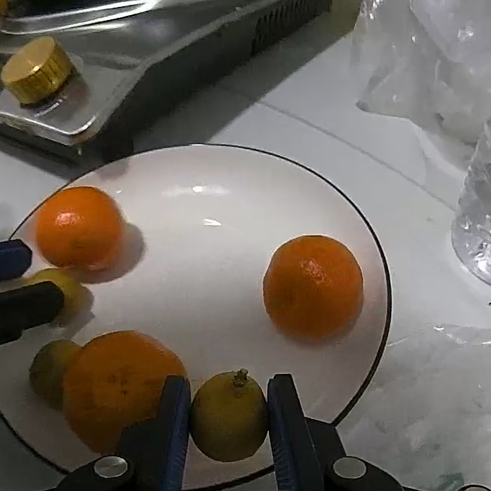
If this photo were flipped left-to-right, would the orange near (x=311, y=280) be to the left or right of the brownish-yellow round fruit near (x=227, y=407)?
Answer: left
To move the orange near (x=311, y=280) onto the spot of the brownish-yellow round fruit near (x=227, y=407) by the shortest path, which way does it go in the image, right or left?
Answer: left
